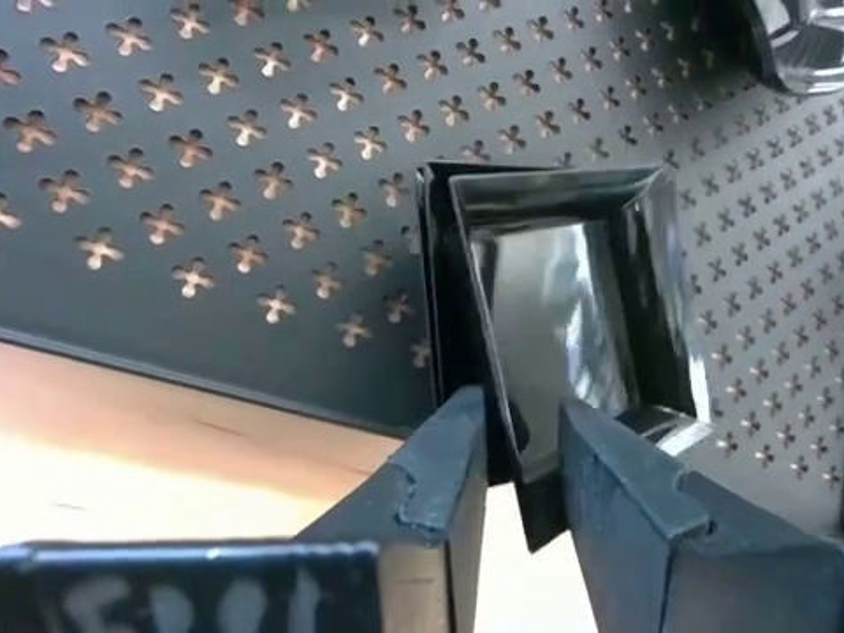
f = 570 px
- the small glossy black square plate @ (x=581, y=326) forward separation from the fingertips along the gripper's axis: 2.2 centimeters
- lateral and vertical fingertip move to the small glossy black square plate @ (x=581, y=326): right: 1.4 centimeters, up: 1.1 centimeters
